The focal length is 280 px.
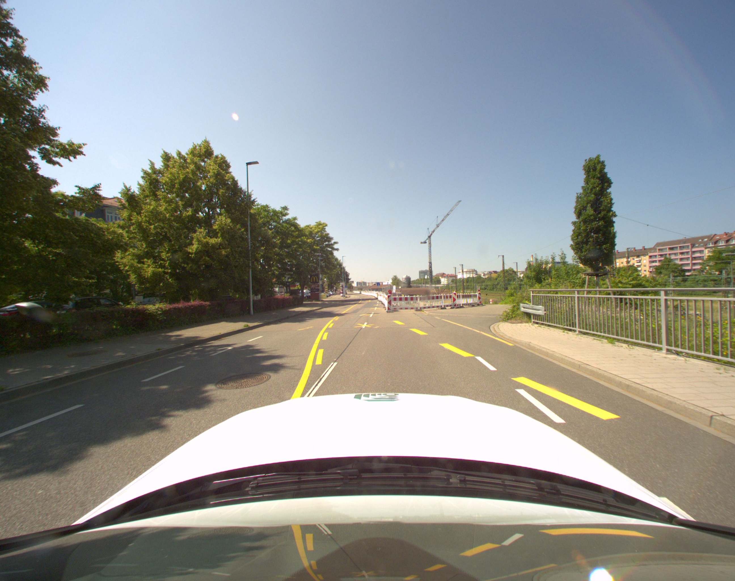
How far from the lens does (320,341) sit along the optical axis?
8.36 metres

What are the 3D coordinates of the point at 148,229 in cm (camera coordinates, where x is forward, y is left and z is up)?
(1475, 1203, 316)

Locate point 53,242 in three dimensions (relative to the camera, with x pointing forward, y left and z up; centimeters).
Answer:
(929, 1078, 154)

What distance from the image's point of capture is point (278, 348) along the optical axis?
24.4 feet

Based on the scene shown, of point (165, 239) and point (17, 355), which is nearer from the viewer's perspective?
point (17, 355)

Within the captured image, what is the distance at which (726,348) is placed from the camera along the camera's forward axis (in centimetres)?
532

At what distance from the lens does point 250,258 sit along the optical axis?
1835 cm

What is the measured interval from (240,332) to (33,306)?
26.4 ft

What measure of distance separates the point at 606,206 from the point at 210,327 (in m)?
16.5

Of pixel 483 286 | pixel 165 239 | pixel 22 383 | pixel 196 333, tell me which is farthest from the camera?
pixel 483 286

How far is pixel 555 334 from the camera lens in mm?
8108

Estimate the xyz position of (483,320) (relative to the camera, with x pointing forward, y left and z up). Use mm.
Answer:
(12536, -5041, -1410)

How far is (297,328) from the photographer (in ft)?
39.7

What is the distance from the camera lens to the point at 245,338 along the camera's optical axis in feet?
32.5

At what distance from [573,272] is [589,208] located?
45.0ft

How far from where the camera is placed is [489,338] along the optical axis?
8165 millimetres

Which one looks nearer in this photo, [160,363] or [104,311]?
[160,363]

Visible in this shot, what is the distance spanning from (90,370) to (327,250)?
142 feet

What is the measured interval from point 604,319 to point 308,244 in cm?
4026

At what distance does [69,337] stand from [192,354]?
386 centimetres

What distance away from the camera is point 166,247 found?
48.3ft

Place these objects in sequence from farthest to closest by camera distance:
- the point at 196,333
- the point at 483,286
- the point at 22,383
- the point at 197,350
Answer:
the point at 483,286 > the point at 196,333 > the point at 197,350 > the point at 22,383

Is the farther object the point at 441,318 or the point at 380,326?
the point at 441,318
